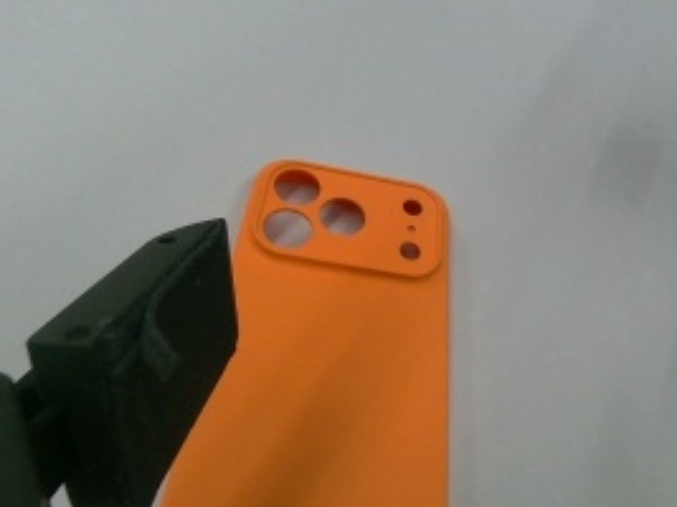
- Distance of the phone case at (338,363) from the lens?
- Looking through the camera, the phone case at (338,363) is about 0.170 metres away.
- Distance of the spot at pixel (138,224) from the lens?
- Looking through the camera, the spot at pixel (138,224) is about 0.204 metres away.
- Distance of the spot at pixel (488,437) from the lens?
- Looking through the camera, the spot at pixel (488,437) is about 0.174 metres away.
